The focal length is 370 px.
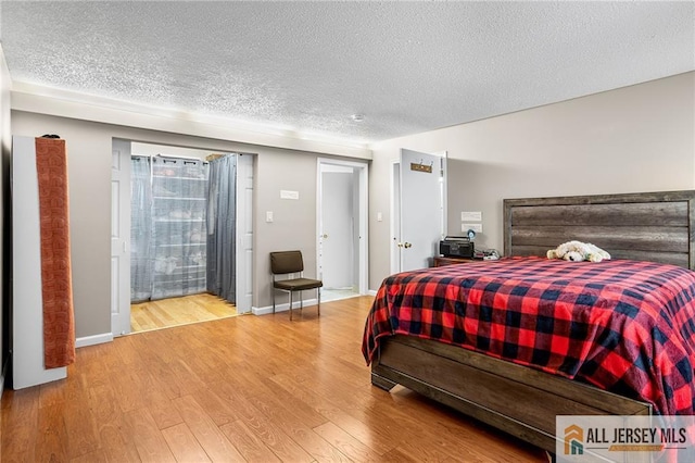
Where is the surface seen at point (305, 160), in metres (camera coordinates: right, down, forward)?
(-0.60, -1.02, 5.23)

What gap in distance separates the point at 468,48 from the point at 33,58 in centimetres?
325

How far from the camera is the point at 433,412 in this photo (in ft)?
7.65

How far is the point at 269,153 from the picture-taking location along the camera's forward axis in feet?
16.0

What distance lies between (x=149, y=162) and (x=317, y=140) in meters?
2.55

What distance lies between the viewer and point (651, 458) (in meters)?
1.53

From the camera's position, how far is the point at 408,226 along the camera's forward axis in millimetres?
4449

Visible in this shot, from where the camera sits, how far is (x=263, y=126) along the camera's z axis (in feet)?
15.5

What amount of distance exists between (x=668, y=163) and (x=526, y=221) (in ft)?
4.33

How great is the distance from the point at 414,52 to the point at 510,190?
2.34 metres

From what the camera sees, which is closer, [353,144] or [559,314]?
[559,314]

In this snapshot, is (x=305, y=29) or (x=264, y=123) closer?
(x=305, y=29)

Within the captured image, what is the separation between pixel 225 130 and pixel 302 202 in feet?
4.64

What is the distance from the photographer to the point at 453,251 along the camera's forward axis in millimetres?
4555

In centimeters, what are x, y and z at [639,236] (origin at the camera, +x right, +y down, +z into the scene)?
(267, 4, 335)

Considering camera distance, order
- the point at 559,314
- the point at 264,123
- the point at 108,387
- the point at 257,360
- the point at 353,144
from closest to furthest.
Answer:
the point at 559,314 → the point at 108,387 → the point at 257,360 → the point at 264,123 → the point at 353,144

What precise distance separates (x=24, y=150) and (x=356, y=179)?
438 cm

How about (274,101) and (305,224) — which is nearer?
(274,101)

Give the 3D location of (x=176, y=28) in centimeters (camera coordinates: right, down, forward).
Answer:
(-110, -130, 235)

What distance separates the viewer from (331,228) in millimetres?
6605

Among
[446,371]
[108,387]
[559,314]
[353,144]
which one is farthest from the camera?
[353,144]

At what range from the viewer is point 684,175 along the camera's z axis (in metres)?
3.16

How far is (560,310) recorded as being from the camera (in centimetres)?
180
